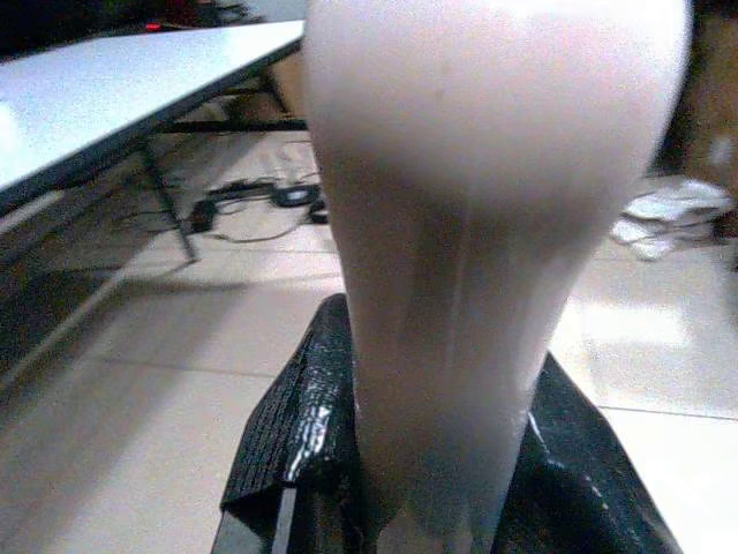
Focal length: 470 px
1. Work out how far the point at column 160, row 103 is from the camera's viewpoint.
22.1 in.
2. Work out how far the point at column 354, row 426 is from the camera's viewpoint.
2.3 in.
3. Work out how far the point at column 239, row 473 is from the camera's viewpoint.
2.3 in.
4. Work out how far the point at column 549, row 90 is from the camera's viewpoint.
1.8 in.
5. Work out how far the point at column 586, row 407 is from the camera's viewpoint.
2.4 in.
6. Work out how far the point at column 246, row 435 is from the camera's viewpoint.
2.5 in.
